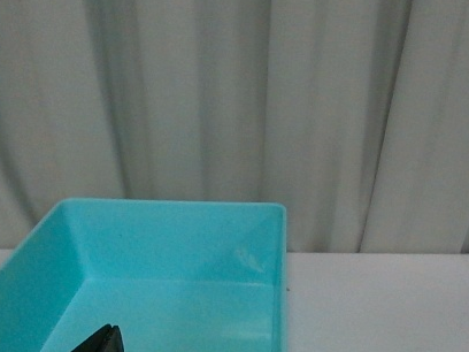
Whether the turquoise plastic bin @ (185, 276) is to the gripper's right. Nope
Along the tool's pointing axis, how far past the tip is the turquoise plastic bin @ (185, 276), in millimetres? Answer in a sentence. The approach depth from the fingertips to the turquoise plastic bin @ (185, 276) is about 352 mm.
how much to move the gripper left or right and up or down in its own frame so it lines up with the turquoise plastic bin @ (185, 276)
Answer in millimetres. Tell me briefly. You'd move 91 mm left and 237 mm down.
